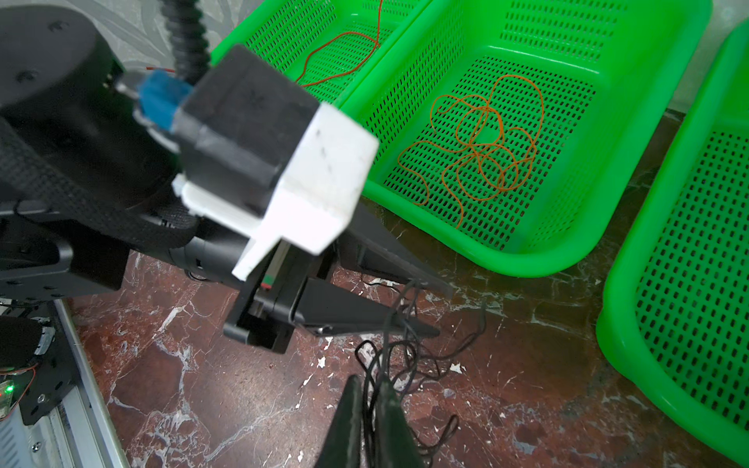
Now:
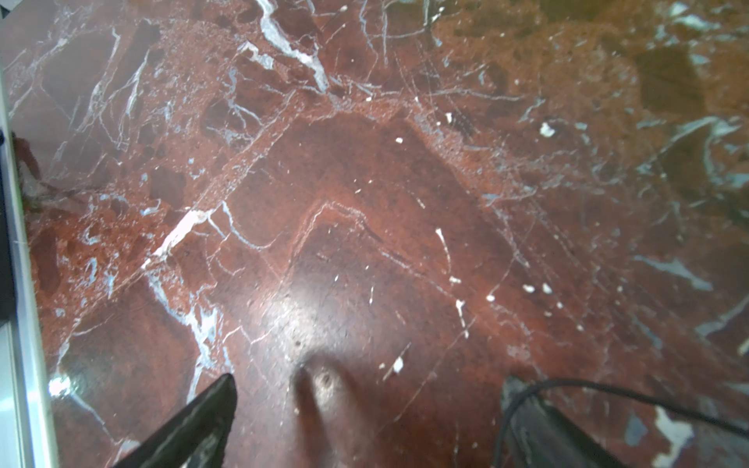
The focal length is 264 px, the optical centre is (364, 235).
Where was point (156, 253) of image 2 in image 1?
[159, 330]
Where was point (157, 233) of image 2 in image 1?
[158, 321]
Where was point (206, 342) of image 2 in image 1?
[186, 360]
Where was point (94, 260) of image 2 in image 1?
[125, 341]
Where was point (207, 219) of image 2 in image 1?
[182, 309]
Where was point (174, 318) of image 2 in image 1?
[170, 355]
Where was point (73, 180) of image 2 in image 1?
[107, 305]
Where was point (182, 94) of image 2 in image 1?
hidden
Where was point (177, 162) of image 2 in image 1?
[165, 287]
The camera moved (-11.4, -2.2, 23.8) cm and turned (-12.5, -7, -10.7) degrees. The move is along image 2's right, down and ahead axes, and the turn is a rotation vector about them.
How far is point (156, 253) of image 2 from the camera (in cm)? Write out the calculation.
Same point in image 1: (159, 330)
Lens distortion: small
Without the rotation = (159, 330) rotated by (12.5, 7, 10.7) degrees = (205, 232)
Shift in x = 205 − 156 = 49 px
Pixels from centre = 205 − 364 = -159 px
Depth = (focal length × move right − pixels from centre × move ahead) / shift = (264 × (-11.4) − (-159) × 23.8) / 49 = (-3009.6 − (-3784.2)) / 49 = 774.6 / 49 = 15.8 cm
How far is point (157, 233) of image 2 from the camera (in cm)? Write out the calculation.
Same point in image 1: (158, 321)
Lens distortion: small
Without the rotation = (158, 321) rotated by (12.5, 7, 10.7) degrees = (205, 224)
Shift in x = 205 − 157 = 48 px
Pixels from centre = 205 − 364 = -159 px
Depth = (focal length × move right − pixels from centre × move ahead) / shift = (264 × (-11.4) − (-159) × 23.8) / 48 = (-3009.6 − (-3784.2)) / 48 = 774.6 / 48 = 16.1 cm
